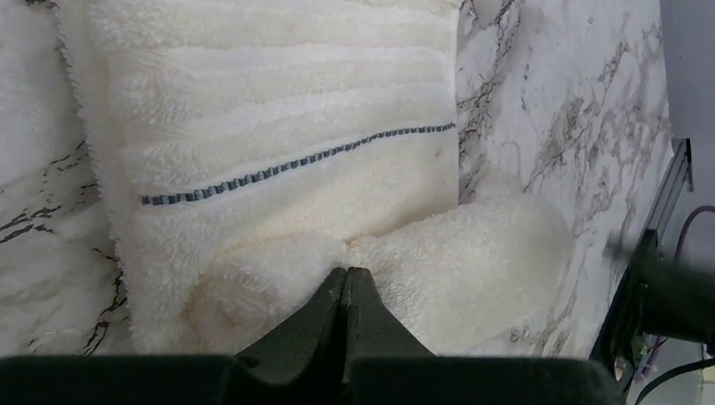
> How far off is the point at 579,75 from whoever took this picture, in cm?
35.5 cm
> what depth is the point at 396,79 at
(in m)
0.171 m
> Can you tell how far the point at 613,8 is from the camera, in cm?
41.3 cm
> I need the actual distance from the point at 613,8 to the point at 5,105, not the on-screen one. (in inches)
18.5 in
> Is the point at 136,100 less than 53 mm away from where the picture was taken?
no
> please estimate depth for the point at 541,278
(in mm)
192 mm
